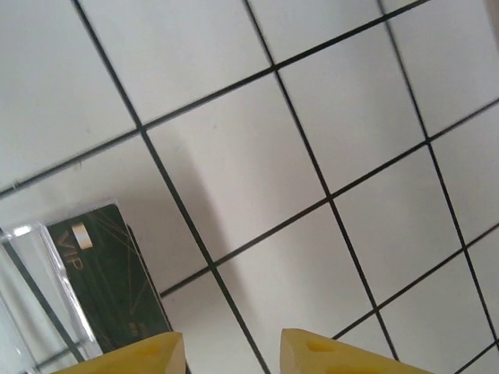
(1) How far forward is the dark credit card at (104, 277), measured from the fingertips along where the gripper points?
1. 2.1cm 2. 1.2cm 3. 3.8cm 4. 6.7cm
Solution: 4
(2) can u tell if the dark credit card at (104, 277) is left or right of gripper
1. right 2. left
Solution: 2
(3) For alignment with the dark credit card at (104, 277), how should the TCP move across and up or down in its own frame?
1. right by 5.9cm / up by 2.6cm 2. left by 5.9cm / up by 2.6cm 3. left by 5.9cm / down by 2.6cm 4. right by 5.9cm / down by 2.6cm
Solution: 3
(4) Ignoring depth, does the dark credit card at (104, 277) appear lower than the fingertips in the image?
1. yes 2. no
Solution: 2
